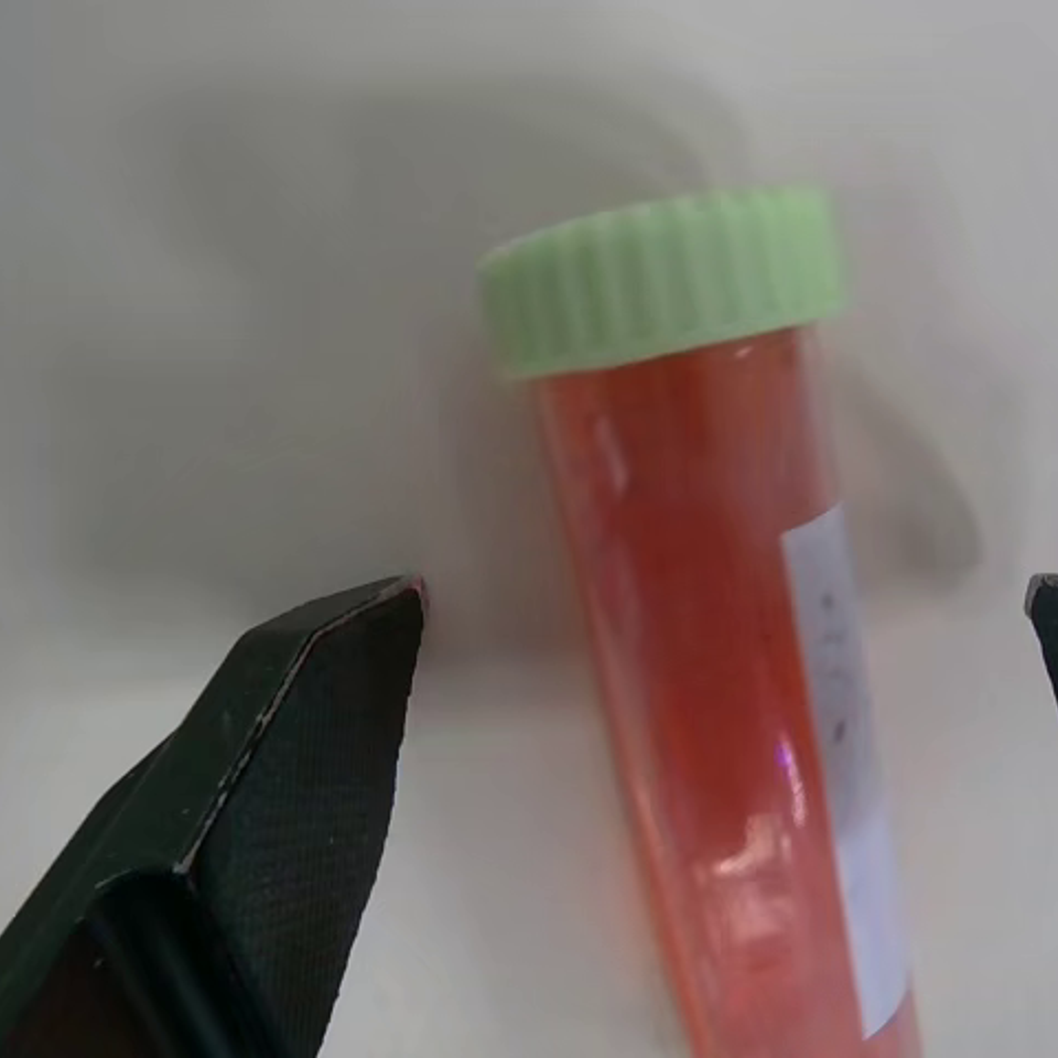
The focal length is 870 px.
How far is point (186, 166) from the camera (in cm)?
8.8
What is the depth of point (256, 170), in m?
0.09
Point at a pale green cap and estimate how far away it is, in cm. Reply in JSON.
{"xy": [646, 281], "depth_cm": 7.5}
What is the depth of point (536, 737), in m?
0.10
